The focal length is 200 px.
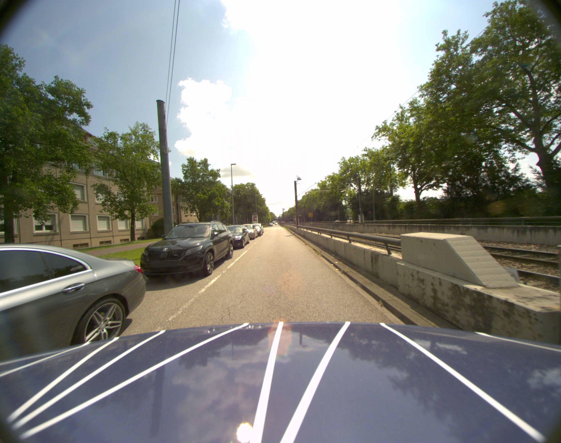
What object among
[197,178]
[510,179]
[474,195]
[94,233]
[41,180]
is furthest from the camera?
[197,178]

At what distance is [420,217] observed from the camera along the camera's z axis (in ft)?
96.1

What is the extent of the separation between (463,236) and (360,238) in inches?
341

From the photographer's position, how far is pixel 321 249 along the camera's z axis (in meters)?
10.4

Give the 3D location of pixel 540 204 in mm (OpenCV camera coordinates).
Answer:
(22075, -1667, 16812)

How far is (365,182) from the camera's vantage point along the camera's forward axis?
2040 inches

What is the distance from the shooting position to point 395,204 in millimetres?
34743

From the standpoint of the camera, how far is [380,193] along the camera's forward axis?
43747 mm

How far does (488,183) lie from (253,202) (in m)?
64.9

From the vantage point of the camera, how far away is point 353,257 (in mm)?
5776

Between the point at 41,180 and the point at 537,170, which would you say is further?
the point at 537,170

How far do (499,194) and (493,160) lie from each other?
13.4 ft

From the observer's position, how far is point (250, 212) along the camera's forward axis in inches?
2849

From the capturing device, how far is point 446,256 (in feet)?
8.39

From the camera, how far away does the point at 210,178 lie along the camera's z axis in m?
47.1

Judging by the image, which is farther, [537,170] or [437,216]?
[437,216]

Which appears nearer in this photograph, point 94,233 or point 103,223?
point 94,233

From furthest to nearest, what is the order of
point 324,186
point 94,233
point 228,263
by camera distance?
1. point 324,186
2. point 94,233
3. point 228,263

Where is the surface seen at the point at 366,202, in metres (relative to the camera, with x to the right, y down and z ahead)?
(19.78, -5.00, 45.64)

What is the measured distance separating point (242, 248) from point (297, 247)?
353cm

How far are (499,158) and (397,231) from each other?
52.5 feet

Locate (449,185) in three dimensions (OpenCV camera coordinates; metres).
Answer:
(22.95, -5.27, 26.87)

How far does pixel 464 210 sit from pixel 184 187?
44.4 meters
